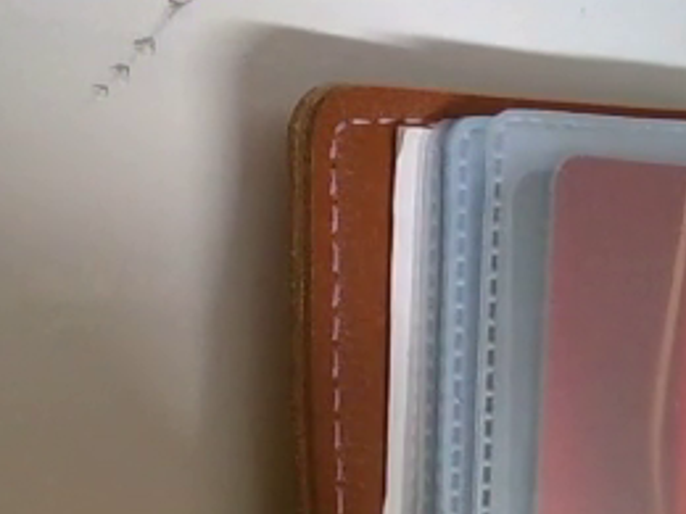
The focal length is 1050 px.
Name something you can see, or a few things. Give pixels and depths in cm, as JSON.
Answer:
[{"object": "red card", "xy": [684, 459], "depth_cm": 10.7}]

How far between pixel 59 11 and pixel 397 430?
0.146 feet

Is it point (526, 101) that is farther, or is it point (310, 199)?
point (526, 101)

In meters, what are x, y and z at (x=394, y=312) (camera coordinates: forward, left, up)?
(0.090, -0.004, -0.005)

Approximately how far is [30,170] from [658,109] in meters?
0.07

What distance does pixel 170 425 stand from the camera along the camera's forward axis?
0.09 m

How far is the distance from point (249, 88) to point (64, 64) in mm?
16

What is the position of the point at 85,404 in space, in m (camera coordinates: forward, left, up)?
(0.084, 0.021, -0.012)

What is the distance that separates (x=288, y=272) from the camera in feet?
0.31

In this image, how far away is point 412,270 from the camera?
3.57 inches

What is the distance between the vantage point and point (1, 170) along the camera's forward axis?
0.262 ft

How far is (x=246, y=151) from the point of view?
0.09 meters

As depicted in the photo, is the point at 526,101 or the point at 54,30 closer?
the point at 54,30

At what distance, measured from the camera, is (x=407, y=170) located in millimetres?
90

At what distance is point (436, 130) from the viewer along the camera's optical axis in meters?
0.09

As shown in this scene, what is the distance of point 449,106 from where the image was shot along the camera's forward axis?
9.4 centimetres

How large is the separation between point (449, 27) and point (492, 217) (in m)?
0.02
